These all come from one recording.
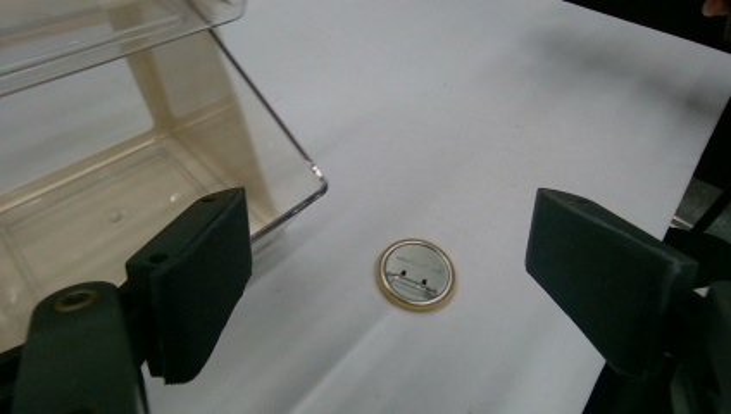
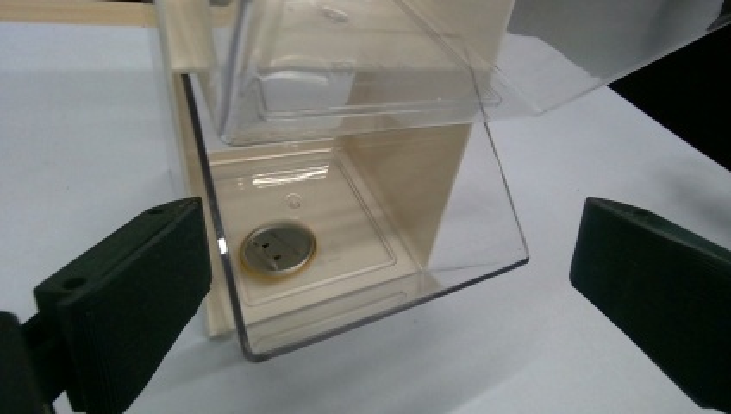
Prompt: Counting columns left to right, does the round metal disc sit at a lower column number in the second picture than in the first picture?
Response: yes

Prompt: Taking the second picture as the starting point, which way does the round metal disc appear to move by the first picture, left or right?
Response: right

